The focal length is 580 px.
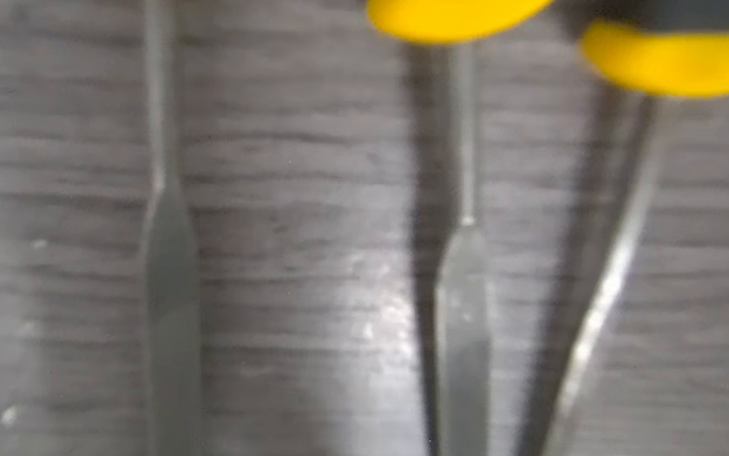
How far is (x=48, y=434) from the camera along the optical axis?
7.6cm

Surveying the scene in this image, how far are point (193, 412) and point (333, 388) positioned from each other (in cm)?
2.1

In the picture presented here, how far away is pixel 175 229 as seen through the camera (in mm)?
70

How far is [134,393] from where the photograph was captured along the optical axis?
0.08 metres

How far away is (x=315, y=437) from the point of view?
89mm

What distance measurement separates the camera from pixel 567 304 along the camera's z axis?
0.09 m

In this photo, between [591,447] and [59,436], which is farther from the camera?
[591,447]

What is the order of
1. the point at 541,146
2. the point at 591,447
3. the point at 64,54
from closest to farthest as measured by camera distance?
the point at 64,54 < the point at 541,146 < the point at 591,447

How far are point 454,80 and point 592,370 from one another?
47mm

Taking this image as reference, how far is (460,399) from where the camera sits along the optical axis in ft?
0.30

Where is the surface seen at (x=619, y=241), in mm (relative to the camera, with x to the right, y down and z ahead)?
(31, 2, 87)

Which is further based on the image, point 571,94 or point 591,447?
point 591,447

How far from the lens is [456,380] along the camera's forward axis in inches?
3.56

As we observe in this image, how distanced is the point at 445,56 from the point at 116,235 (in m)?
0.04

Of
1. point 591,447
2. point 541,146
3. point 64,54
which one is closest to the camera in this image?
point 64,54

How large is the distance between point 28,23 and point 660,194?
0.259ft

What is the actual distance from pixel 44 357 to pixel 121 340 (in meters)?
0.01

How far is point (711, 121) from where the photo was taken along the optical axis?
0.08 m

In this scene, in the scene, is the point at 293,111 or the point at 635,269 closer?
the point at 293,111

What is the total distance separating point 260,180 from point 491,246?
3.2 cm

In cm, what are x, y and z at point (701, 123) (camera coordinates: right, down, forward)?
(3.8, -1.1, 8.4)

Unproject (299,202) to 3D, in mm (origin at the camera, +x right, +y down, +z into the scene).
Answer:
(-9, -3, 74)

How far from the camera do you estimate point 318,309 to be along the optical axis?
0.08 metres
